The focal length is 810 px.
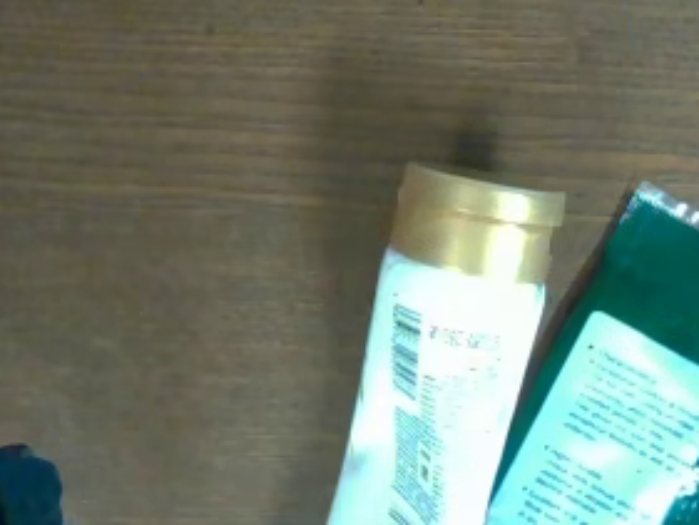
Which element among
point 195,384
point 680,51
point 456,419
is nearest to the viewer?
point 456,419

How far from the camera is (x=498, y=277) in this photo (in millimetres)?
218

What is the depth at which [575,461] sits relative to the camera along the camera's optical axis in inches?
10.20

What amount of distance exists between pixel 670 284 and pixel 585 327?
3.1 cm

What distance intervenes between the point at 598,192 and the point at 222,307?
13.0 cm

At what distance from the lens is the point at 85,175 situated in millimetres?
279

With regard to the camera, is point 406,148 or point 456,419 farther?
point 406,148

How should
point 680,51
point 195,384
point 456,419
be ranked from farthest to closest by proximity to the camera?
1. point 195,384
2. point 680,51
3. point 456,419

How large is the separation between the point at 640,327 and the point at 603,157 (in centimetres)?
5.7

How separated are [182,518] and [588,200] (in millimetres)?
173

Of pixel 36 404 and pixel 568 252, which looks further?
pixel 36 404

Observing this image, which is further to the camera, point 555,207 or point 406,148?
point 406,148

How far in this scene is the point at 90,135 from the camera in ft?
0.911

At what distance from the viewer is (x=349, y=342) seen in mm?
274

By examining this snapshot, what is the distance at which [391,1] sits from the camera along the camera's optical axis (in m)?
0.261

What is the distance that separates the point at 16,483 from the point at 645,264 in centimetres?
21.1

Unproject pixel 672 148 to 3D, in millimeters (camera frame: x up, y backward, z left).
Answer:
(38, -255, -107)

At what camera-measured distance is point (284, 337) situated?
0.908 feet

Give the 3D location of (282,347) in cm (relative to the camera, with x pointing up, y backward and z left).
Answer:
(-2.8, -27.7, 2.1)

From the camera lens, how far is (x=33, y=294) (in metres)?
0.285

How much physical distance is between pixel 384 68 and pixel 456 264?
0.268 feet

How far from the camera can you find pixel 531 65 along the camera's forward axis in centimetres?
25.8

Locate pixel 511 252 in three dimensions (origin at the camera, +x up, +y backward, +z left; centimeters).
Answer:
(0.3, -21.8, -4.5)
